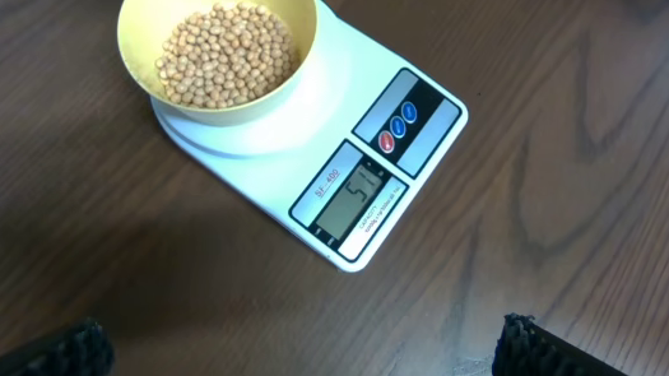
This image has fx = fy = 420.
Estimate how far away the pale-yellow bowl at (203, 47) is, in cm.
24.9
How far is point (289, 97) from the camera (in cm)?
26.4
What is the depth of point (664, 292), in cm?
27.8
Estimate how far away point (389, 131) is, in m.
0.292
